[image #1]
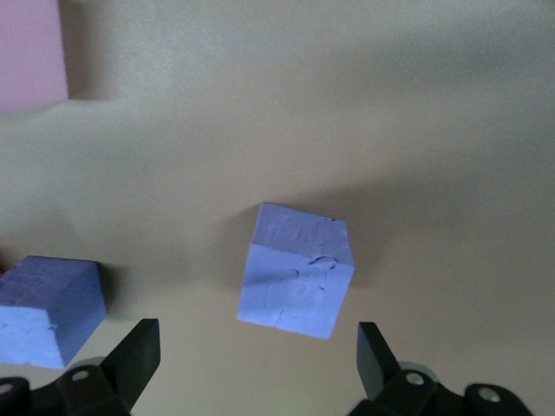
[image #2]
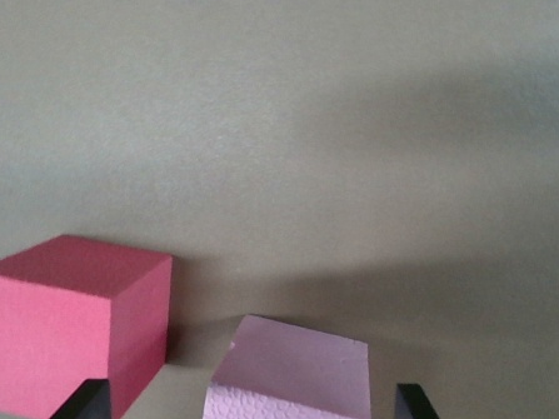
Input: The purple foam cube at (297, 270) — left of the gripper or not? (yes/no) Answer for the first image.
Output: No
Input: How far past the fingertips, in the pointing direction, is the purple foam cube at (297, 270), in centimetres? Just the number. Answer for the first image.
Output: 3.3
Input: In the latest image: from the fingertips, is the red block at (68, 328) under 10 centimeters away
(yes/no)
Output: Yes
